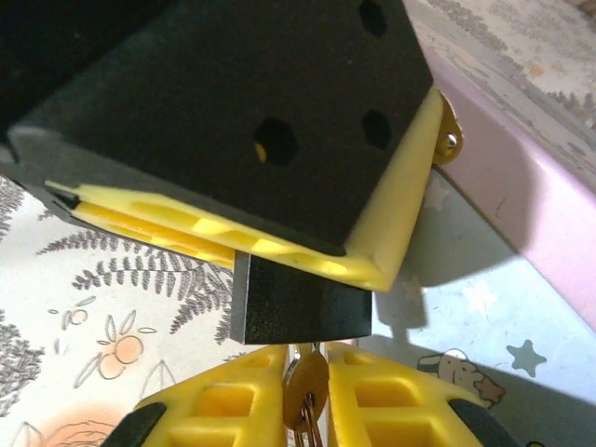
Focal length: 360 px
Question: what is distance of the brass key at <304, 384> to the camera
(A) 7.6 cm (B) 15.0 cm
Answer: A

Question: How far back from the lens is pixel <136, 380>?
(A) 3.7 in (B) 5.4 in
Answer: B

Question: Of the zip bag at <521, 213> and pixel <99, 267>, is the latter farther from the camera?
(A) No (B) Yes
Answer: B

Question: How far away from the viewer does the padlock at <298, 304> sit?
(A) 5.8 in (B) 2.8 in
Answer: B

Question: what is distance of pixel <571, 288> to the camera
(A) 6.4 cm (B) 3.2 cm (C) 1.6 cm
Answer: A

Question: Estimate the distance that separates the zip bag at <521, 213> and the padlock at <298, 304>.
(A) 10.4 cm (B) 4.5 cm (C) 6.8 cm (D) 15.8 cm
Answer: B

